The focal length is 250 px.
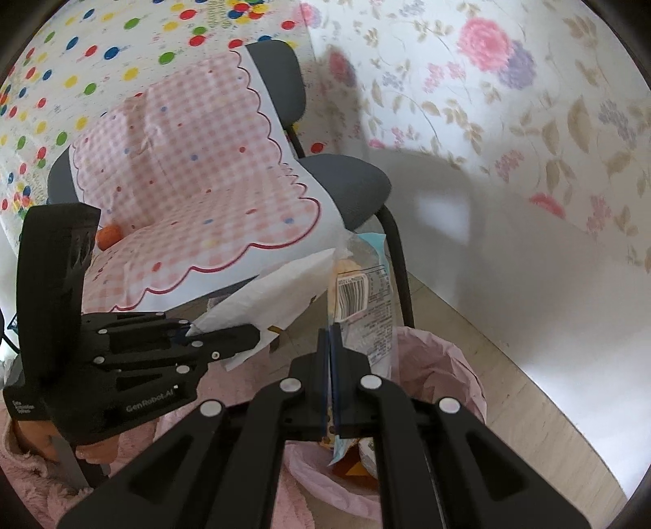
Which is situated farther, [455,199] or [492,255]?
[455,199]

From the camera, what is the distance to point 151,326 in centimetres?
14.0

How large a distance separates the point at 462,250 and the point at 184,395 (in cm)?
61.4

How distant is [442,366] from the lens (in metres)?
0.299

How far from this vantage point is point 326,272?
0.594ft

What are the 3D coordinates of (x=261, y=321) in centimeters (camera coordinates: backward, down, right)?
(-17.0, 3.2, -4.4)

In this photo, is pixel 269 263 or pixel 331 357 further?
pixel 269 263

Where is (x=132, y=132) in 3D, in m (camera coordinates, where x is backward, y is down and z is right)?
(-0.389, -0.339, -0.455)

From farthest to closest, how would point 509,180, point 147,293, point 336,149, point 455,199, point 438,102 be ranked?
point 336,149, point 455,199, point 438,102, point 509,180, point 147,293

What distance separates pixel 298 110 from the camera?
49.2 cm

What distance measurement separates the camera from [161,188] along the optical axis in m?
0.495

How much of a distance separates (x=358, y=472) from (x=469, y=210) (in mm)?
548

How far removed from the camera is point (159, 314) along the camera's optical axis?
160mm

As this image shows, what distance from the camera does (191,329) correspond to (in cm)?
14.7

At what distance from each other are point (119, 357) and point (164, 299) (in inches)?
7.06

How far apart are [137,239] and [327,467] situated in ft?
1.751

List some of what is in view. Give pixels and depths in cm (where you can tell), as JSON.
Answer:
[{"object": "clear mango snack packet", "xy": [363, 308]}, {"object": "pink bag", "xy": [443, 379], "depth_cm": 30.1}, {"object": "floral wall", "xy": [508, 121], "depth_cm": 27.3}, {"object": "orange fruit", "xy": [108, 236]}, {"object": "pink checked cloth", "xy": [195, 171], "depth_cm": 49.9}, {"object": "grey chair", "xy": [346, 186], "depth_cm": 30.7}]

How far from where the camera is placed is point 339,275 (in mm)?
132
